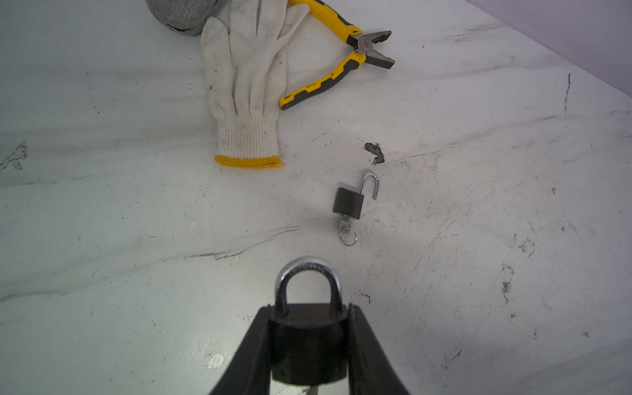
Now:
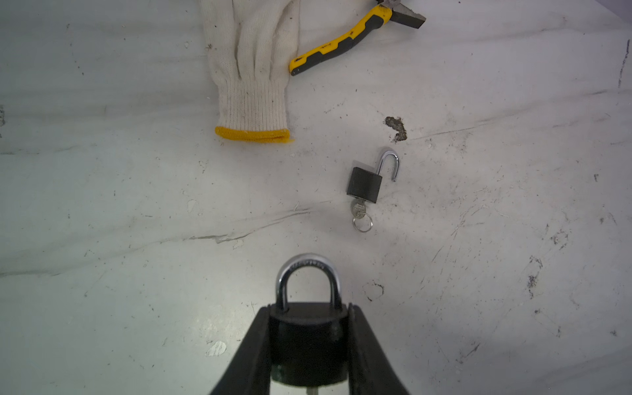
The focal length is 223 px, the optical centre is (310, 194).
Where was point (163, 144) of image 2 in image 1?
[168, 171]
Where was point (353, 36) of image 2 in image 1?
[333, 76]
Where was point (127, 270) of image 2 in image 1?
[132, 288]
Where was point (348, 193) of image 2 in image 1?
[334, 210]
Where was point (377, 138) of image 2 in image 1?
[358, 161]
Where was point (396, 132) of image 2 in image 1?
[375, 156]
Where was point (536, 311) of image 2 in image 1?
[512, 315]
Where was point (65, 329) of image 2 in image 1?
[70, 347]
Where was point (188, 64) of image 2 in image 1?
[191, 102]
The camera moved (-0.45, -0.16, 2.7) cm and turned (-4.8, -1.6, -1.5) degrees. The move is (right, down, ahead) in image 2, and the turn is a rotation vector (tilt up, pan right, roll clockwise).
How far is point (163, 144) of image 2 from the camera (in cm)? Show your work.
Same point in image 1: (168, 171)
Lens distortion: small
Corrected for the turn = (168, 171) rotated by (4.8, 1.6, 1.5) degrees = (176, 149)
Parallax in x = 176 - 163 = 13 px
Pixels from centre = 176 - 310 = -134 px
Depth = (focal length * move right - pixels from centre * move ahead) / parallax = (223 * (-0.45) - (-134) * 2.7) / 13 = (-100.35 - (-361.8)) / 13 = 261.45 / 13 = 20.1 cm
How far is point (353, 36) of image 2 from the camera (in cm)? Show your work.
Same point in image 1: (333, 76)
Lens distortion: small, but non-square pixels can throw off triangulation
Depth ~ 22.4 cm
